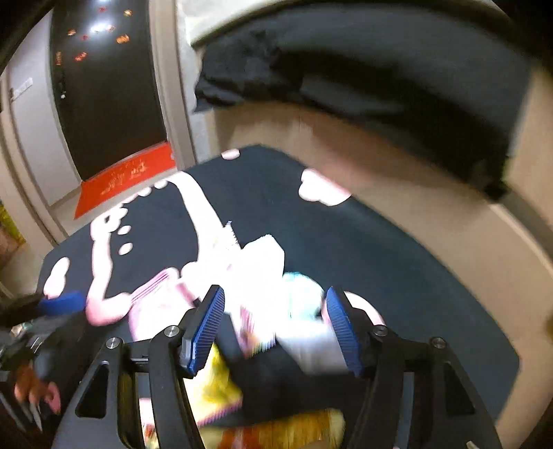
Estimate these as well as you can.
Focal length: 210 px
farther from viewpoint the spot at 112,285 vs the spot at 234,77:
the spot at 234,77
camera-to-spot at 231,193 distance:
295 millimetres
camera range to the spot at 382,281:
184 millimetres
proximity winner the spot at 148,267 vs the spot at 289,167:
the spot at 148,267
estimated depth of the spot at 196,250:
227 millimetres
